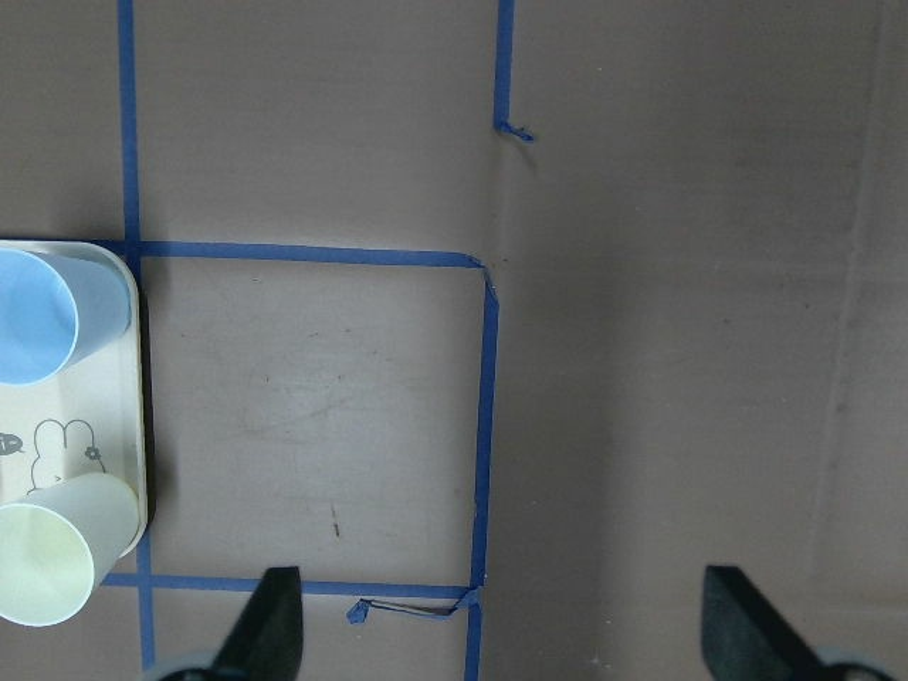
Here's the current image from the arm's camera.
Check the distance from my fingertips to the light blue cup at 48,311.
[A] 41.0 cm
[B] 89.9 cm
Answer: A
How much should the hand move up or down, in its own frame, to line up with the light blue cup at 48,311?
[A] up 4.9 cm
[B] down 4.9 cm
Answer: A
